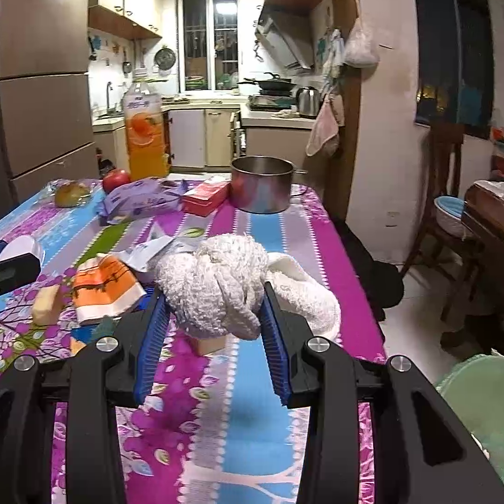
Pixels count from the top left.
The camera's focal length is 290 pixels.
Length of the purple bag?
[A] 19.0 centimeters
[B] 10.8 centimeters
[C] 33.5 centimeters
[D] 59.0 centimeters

[A] 19.0 centimeters

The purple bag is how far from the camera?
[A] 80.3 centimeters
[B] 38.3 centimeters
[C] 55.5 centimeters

[C] 55.5 centimeters

